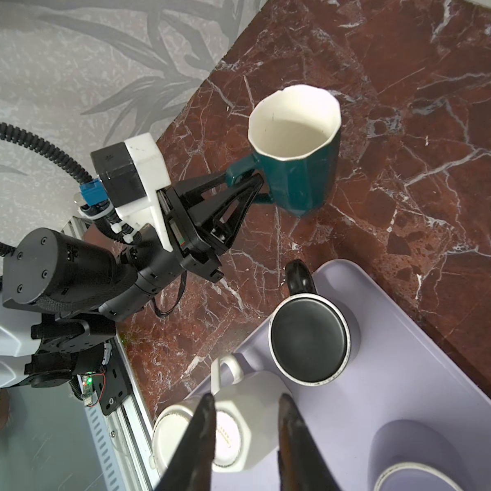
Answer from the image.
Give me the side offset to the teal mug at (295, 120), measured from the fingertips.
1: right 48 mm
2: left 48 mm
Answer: 1: right 48 mm
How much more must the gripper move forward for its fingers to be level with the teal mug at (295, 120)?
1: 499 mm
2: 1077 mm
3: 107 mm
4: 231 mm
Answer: 4: 231 mm
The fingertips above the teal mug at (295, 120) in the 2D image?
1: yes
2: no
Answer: 2: no
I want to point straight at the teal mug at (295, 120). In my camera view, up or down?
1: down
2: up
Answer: 2: up
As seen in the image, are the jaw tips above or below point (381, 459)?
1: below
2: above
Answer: 2: above
